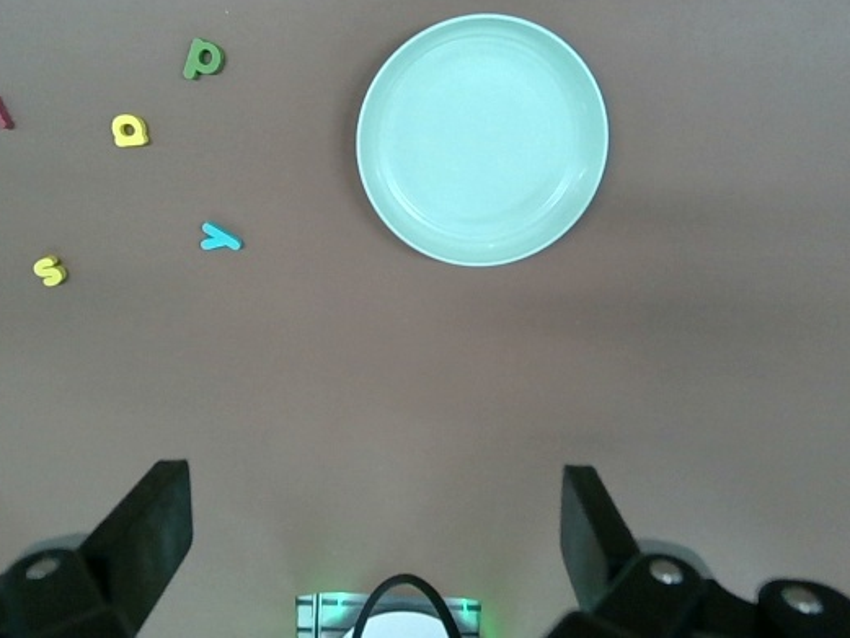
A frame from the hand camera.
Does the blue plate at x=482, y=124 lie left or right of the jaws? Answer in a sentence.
Measured against the claw, the blue plate at x=482, y=124 lies right.
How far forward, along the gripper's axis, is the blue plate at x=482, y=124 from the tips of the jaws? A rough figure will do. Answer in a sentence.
Looking down the gripper's axis, the fingertips are behind the blue plate at x=482, y=124 by 36 centimetres.
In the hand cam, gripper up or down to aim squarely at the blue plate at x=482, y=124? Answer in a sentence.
In the gripper's camera frame, the direction toward the blue plate at x=482, y=124 is up.
